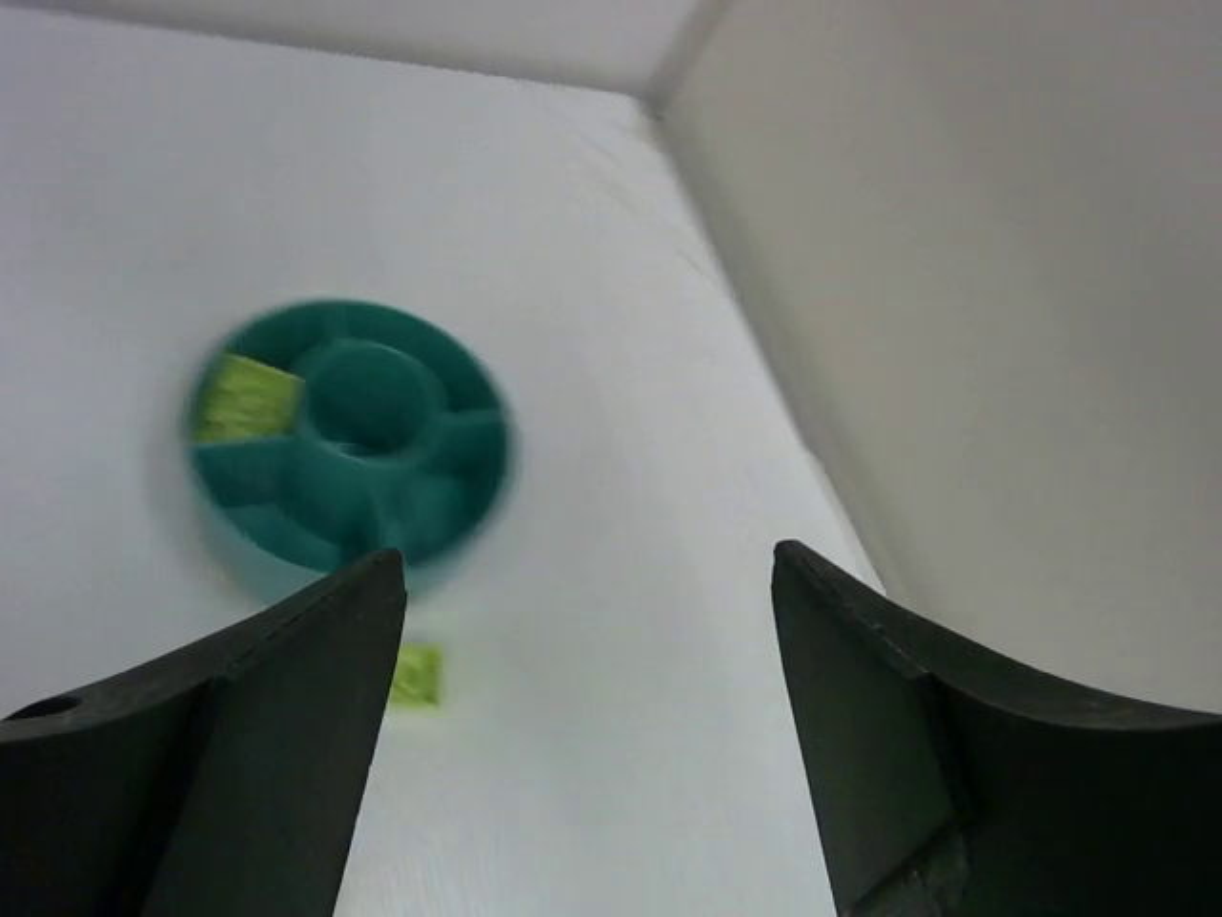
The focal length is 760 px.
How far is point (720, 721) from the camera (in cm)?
46.0
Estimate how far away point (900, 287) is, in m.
0.516
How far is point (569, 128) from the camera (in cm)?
66.0
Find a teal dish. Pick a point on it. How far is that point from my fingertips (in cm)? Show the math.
Where the fingertips would meet: at (588, 561), depth ~ 14.9 cm
Teal dish: at (384, 467), depth ~ 35.1 cm
Forward = object depth - fingertip depth = 35.1 - 14.9 = 20.2 cm
Right of the fingertips ~ -10.2 cm
Down from the fingertips ~ -1.8 cm
Straight-line distance = sqrt(forward**2 + right**2 + down**2) = sqrt(20.2**2 + (-10.2)**2 + (-1.8)**2) = 22.7 cm
